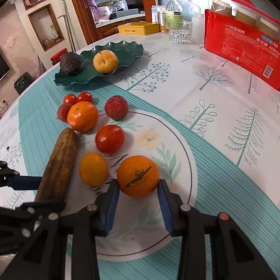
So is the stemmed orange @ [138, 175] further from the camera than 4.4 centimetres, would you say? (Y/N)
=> Y.
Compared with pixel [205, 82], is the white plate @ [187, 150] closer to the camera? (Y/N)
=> Y.
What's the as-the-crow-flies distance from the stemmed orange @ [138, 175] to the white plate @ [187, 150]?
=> 7.7 centimetres.
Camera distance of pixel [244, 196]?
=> 11.0 centimetres.
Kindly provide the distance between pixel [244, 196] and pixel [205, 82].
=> 20.9 centimetres.
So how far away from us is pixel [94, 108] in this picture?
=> 17.3 centimetres.
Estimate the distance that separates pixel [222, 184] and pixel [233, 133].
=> 8.0 centimetres.
